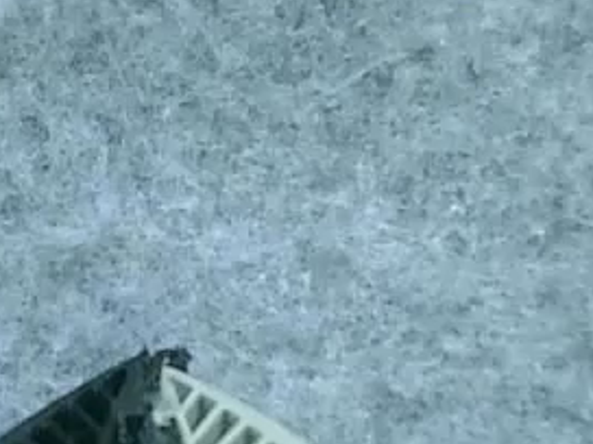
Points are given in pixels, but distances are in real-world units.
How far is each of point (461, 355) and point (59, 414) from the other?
0.172 ft

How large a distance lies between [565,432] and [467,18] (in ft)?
0.180

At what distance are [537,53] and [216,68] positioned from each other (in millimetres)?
42

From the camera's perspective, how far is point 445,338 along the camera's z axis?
5.17 inches

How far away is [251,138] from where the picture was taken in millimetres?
133

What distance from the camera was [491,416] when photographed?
5.15 inches

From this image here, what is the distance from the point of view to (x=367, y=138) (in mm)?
133

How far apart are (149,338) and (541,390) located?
5.1 cm

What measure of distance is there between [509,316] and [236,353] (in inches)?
1.40

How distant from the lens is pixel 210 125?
0.133m

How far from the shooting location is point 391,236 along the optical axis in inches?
5.20

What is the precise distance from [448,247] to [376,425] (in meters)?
0.025

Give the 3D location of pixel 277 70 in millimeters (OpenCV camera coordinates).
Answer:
(-3, -20, 133)

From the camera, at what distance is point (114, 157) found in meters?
0.133

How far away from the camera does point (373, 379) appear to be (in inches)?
5.16

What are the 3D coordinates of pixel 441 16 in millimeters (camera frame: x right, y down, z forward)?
(19, -27, 134)

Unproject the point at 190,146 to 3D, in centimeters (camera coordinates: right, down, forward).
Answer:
(-1.4, -1.0, 13.3)

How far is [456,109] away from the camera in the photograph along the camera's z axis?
0.133 m
